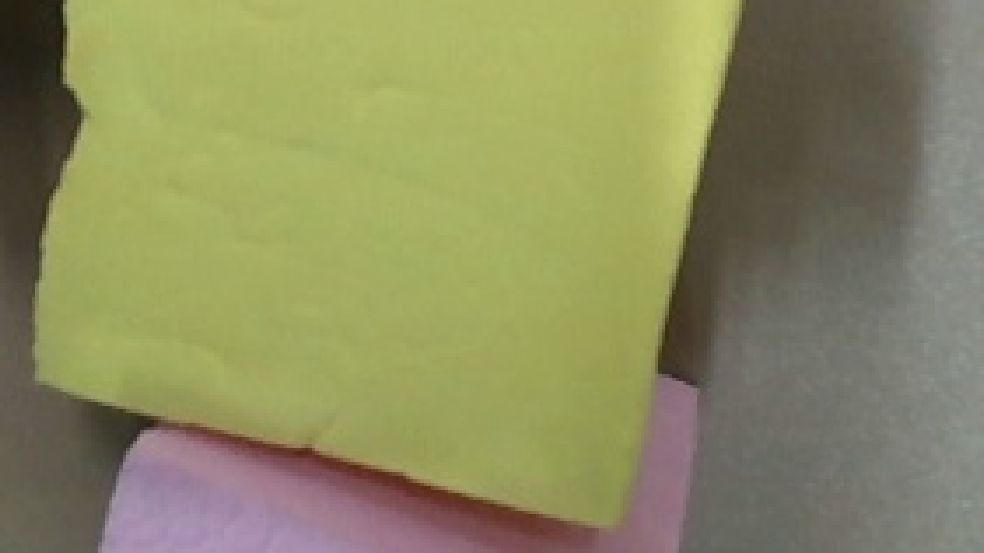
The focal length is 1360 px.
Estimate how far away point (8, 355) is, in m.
0.20
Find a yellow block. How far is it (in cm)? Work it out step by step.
Pixel: (386, 176)
Edges: (69, 156), (691, 200)
Apparent size = sqrt((691 - 69)^2 + (200 - 156)^2) = 624 px
True size: about 5.9 cm
Distance from the camera = focal length * true size / apparent size = 1360 * 5.9 / 624 = 12.9 cm
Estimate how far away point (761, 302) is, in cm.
18.1
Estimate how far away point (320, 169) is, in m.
0.13
